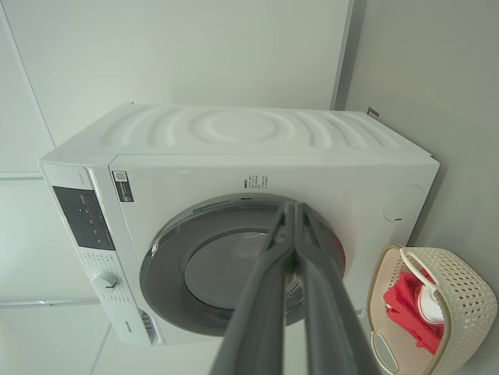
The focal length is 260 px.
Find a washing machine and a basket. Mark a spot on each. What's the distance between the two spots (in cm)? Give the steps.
Washing machine: at (173, 178), depth ~ 42.8 cm
Basket: at (464, 295), depth ~ 40.8 cm
Gap across the image ~ 51.5 cm
Depth gap = 42.8 - 40.8 = 2.0 cm
Distance = sqrt(gap across the image**2 + depth gap**2) = sqrt(51.5**2 + 2.0**2) = 51.5 cm
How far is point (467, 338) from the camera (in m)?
0.398
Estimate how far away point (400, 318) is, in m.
0.544
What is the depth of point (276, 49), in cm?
93.5
